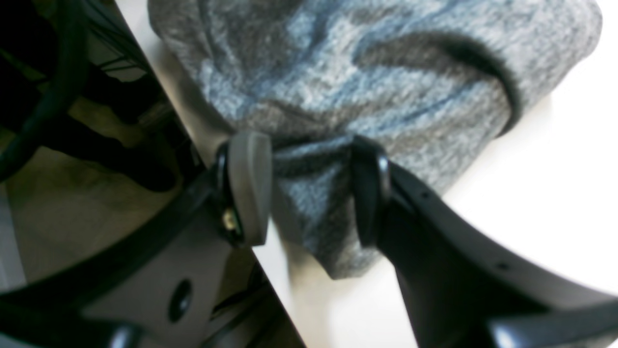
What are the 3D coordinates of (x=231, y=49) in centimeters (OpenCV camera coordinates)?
(-4.5, -7.1, 14.9)

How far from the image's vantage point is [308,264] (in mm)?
162

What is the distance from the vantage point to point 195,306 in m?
0.07

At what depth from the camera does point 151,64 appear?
0.688 feet

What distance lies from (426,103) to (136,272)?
0.13 m

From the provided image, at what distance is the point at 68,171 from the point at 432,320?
5.178 ft

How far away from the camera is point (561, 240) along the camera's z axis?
0.476 ft

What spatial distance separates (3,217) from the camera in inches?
44.98

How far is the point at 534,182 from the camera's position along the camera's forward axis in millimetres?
153

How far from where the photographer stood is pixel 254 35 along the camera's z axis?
0.14 m

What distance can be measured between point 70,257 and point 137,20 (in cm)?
132.4

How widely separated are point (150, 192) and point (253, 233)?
121.2 centimetres

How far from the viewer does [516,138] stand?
159 millimetres

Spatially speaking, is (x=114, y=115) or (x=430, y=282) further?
(x=114, y=115)

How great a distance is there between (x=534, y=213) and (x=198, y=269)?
0.577 feet

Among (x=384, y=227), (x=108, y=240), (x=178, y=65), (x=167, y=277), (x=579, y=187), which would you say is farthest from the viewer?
(x=108, y=240)

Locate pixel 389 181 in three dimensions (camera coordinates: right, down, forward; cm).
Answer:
(2.5, 0.2, 8.4)

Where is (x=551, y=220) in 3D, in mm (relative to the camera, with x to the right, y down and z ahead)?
(136, 26, 148)

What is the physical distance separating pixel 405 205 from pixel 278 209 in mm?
108

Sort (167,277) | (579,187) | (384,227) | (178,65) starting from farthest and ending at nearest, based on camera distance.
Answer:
(178,65) > (579,187) > (384,227) > (167,277)

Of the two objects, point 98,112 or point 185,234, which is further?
point 98,112

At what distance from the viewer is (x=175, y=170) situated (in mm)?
1082
